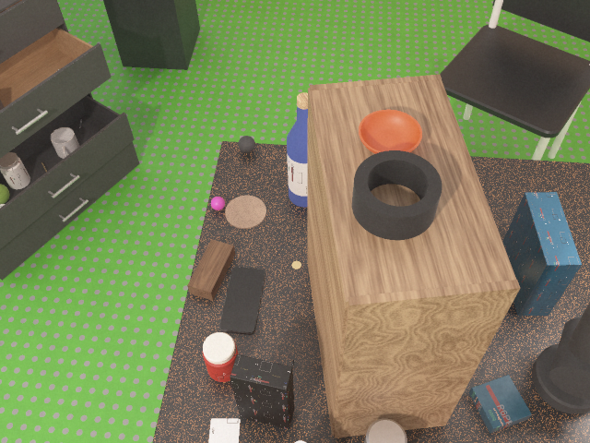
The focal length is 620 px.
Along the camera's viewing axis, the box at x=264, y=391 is 1.00 m out.
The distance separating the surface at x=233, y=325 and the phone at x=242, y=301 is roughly 0.06 m.
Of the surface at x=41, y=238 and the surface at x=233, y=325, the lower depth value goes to the surface at x=233, y=325.
